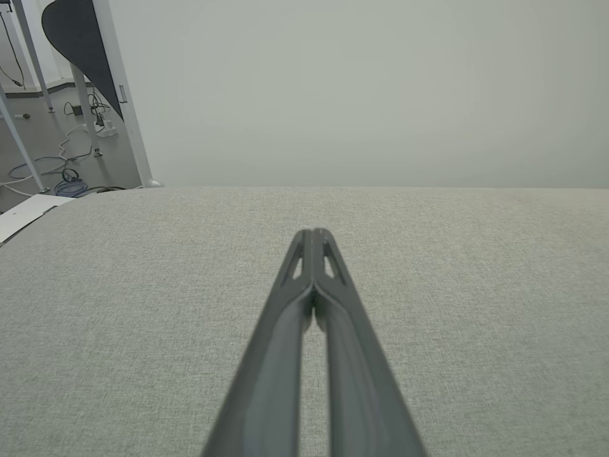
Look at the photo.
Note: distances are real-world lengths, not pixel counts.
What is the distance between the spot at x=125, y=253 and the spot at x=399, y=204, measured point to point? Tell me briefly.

Estimated: 34.2 centimeters.

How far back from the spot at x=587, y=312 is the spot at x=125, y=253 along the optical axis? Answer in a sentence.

It's 5.6 centimeters deeper.

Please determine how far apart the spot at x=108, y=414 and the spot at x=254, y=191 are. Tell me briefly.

Somewhere around 32.2 centimeters.

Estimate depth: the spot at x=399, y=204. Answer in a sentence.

The camera is 42.4 centimeters from the spot at x=399, y=204.

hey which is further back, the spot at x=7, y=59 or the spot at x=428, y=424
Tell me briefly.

The spot at x=7, y=59.

